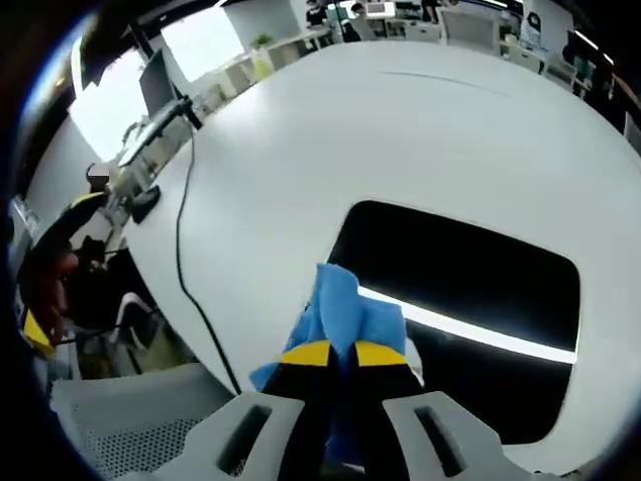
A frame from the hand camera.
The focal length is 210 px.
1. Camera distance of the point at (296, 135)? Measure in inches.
10.8 inches
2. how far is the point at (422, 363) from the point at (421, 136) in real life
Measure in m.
0.227 metres
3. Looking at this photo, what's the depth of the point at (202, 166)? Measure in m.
0.333 metres
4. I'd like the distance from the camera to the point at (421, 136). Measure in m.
0.206 metres
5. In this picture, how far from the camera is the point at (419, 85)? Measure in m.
0.283 metres
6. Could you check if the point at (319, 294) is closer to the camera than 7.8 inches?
yes
